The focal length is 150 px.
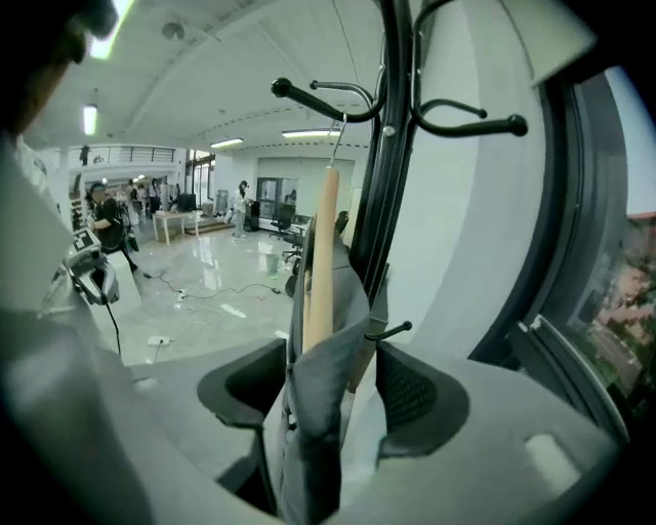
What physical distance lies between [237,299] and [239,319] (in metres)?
0.351

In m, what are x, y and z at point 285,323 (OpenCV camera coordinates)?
(-0.465, 0.659, 1.555)

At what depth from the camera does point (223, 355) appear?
53 mm

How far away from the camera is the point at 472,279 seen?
0.258m

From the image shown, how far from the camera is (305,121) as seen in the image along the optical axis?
2.348 meters

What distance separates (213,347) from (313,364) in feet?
5.220

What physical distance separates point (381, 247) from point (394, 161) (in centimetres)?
9.6

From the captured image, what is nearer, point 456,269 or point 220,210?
point 456,269

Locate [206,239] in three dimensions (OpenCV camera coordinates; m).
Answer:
(-3.174, -0.581, 3.380)

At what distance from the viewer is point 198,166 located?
4067 millimetres

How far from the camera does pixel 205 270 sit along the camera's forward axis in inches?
84.43

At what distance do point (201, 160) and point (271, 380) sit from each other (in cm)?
709.3

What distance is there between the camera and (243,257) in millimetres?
2814

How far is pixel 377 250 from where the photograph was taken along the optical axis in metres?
0.177

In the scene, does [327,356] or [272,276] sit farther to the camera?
[272,276]

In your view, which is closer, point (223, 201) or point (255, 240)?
point (255, 240)

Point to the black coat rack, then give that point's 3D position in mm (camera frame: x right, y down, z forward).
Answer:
[395,154], at (68, -111, 133)

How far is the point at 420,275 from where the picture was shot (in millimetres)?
491
